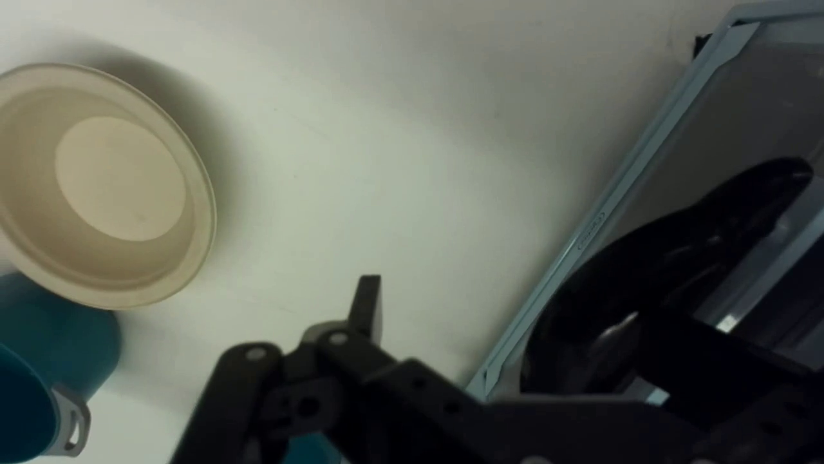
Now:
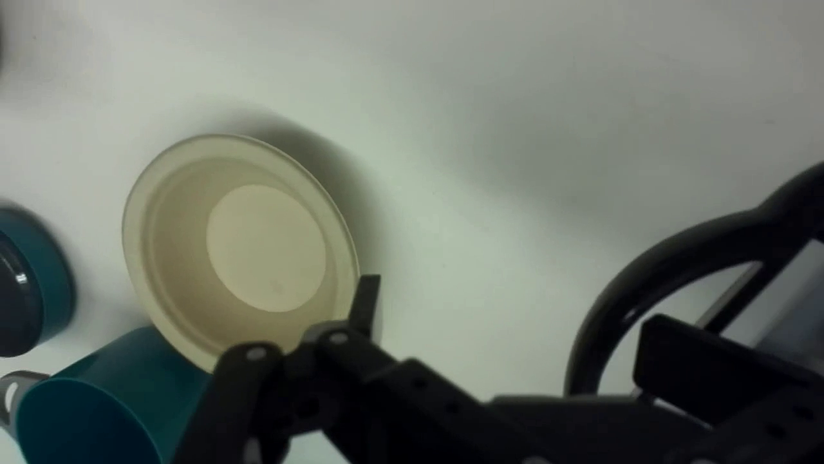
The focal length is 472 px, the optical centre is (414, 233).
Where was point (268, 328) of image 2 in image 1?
[135, 257]
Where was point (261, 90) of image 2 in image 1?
[94, 18]
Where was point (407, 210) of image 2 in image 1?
[259, 132]
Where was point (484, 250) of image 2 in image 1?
[333, 164]
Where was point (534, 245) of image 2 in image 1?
[375, 156]
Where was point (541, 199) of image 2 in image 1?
[376, 114]
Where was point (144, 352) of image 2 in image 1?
[5, 292]
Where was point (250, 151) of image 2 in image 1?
[87, 79]
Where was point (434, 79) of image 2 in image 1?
[268, 5]
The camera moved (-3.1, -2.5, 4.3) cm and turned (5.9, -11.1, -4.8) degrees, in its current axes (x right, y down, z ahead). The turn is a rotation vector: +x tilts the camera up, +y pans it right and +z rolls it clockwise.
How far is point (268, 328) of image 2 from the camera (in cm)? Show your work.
In image 1: (135, 257)
Lens distortion: small
With the camera's turn undone = (135, 257) rotated by (-5.9, 11.1, 4.8) degrees = (242, 284)
Shift in y = 284 - 328 = -44 px
Pixels from centre = 284 - 233 = 51 px
Depth = (focal length · move down - pixels from centre · move ahead) / shift = (472 · (-2.5) - 51 · 4.3) / (-44) = (-1180 - 219.3) / (-44) = -1399.3 / (-44) = 31.8 cm
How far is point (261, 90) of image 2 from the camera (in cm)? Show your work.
In image 1: (94, 18)
Lens distortion: small
With the camera's turn undone = (94, 18) rotated by (-5.9, 11.1, 4.8) degrees = (237, 73)
Shift in x = 237 - 261 = -24 px
Pixels from centre = 237 - 414 = -177 px
Depth = (focal length · move right - pixels from centre · move ahead) / shift = (472 · (-3.1) - (-177) · 4.3) / (-24) = (-1463.2 - (-761.1)) / (-24) = -702.1 / (-24) = 29.3 cm
